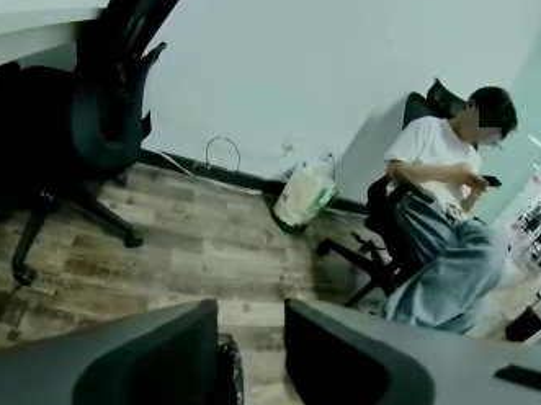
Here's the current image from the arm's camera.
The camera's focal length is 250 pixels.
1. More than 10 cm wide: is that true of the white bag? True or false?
true
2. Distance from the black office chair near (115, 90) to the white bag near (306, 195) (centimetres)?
95.2
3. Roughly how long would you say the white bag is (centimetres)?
35.4
